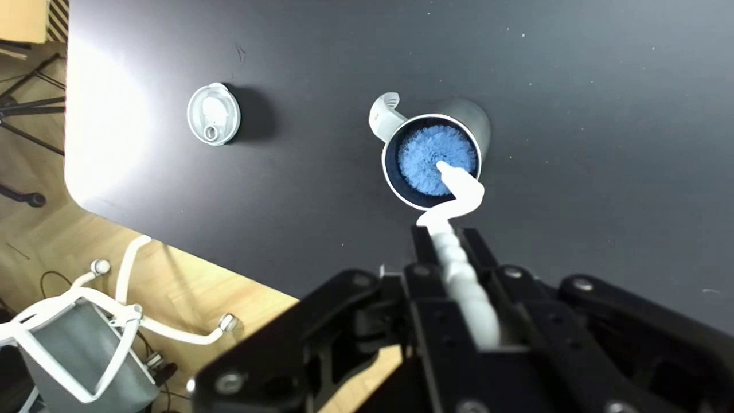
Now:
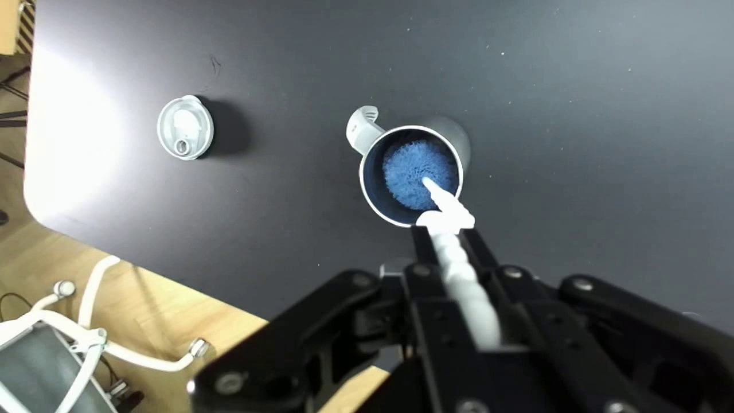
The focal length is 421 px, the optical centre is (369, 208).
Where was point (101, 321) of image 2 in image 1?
[136, 297]
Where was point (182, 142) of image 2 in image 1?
[211, 128]
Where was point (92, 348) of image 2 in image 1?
[129, 323]
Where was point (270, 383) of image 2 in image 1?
on the gripper
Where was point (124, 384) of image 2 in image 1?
[159, 356]
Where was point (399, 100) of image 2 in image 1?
[421, 83]
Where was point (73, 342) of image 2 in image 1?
[112, 317]
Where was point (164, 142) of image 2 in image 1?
[193, 128]
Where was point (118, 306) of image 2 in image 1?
[151, 283]
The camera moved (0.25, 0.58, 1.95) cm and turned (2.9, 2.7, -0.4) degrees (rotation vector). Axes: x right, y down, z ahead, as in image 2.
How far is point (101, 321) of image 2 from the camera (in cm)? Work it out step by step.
Same point in image 1: (136, 297)
Lens distortion: small
Without the rotation = (136, 297) rotated by (-2.9, -2.7, 0.4) degrees = (106, 321)
Parallax in x = 106 - 101 = 5 px, too small to triangulate
Estimated depth ≈ 172.8 cm
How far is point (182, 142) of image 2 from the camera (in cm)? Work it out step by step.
Same point in image 1: (211, 128)
Lens distortion: small
Without the rotation = (211, 128) rotated by (-2.9, -2.7, 0.4) degrees = (190, 147)
Parallax in x = 190 - 182 = 8 px, too small to triangulate
Estimated depth ≈ 63.0 cm
